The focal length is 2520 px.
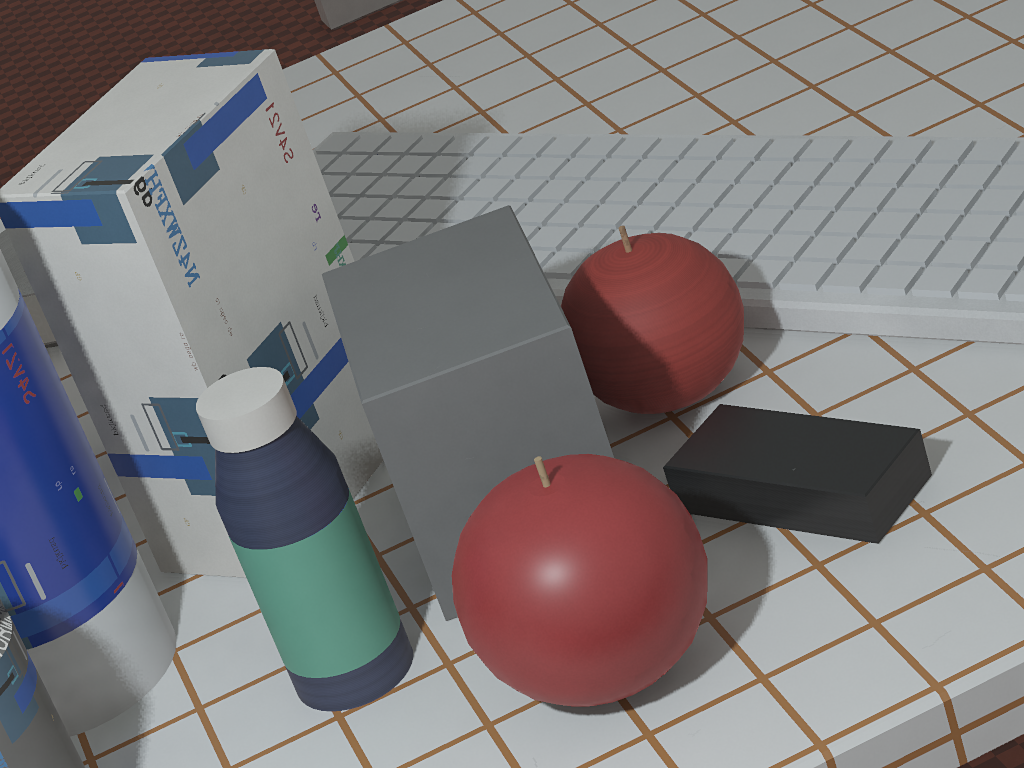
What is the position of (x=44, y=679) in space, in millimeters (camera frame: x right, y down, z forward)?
(-163, 103, 879)

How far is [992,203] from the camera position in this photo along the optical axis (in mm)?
982

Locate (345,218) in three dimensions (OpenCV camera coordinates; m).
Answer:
(-0.076, -0.075, 1.147)

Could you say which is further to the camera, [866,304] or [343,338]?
[866,304]

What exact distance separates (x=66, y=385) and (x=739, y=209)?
313 mm

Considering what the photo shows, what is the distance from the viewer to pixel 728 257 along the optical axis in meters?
1.012

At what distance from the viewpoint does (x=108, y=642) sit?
884 millimetres

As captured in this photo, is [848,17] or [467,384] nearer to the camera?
[467,384]

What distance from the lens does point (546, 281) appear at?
869 mm

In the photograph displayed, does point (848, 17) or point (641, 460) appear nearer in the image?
point (641, 460)

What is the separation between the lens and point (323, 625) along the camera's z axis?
838 millimetres

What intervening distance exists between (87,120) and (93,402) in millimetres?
103

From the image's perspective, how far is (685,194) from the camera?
1.069 meters

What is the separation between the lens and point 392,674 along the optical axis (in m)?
0.858

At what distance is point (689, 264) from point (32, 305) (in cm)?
35.7

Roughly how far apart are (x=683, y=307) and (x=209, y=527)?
0.635 ft

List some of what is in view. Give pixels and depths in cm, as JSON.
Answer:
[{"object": "bottle", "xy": [302, 545], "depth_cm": 82.3}, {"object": "block", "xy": [800, 472], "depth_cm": 85.9}]

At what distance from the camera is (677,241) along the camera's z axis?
3.079 feet
